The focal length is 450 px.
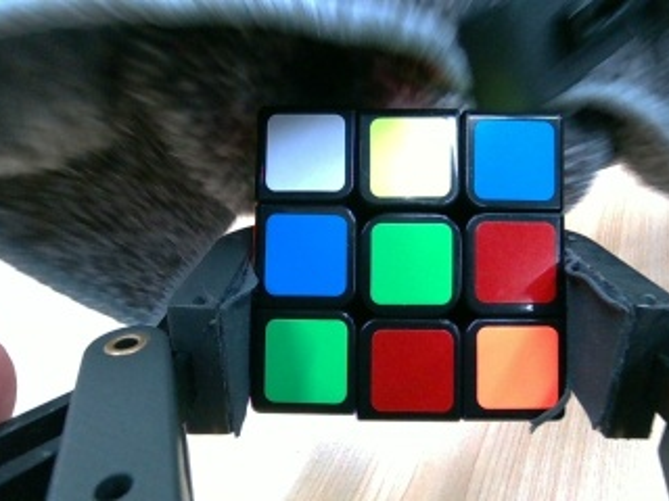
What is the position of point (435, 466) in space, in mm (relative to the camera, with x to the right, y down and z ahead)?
(39, 82, 169)

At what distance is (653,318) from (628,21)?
6.8 cm

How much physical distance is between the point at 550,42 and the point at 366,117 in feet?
0.15

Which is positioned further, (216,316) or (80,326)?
(80,326)

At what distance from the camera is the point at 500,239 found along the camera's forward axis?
0.09 m

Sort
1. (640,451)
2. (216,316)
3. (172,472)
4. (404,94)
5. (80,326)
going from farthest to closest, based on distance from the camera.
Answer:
(80,326)
(640,451)
(404,94)
(216,316)
(172,472)

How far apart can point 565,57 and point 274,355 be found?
91 millimetres

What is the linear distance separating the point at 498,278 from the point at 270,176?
0.05m

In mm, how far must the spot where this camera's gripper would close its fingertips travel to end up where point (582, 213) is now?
219

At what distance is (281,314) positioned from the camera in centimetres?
9.0

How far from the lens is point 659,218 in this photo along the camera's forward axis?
0.27 metres

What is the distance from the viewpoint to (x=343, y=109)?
0.295 ft

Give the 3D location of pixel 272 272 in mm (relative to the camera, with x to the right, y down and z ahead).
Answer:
(-12, 4, 91)

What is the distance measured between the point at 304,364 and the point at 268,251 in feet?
0.08

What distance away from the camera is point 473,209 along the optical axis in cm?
8.9

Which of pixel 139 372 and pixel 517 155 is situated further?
pixel 517 155

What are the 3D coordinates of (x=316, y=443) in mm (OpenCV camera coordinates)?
(-7, 78, 182)

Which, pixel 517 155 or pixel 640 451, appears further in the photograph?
pixel 640 451

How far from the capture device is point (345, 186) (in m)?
0.09

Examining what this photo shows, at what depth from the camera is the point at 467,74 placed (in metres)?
0.10

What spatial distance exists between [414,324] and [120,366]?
0.169ft

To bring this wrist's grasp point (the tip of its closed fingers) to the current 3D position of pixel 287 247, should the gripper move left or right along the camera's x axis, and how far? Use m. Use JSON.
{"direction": "left", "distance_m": 0.024}

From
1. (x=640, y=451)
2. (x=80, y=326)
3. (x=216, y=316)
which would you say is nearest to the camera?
(x=216, y=316)

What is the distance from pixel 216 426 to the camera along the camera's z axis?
0.08 m

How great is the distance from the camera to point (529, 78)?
0.324ft

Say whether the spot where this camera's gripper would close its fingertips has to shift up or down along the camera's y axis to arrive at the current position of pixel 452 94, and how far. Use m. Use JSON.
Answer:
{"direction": "up", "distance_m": 0.038}

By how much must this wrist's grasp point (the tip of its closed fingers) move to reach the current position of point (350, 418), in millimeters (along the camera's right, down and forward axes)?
(-8, 64, 77)
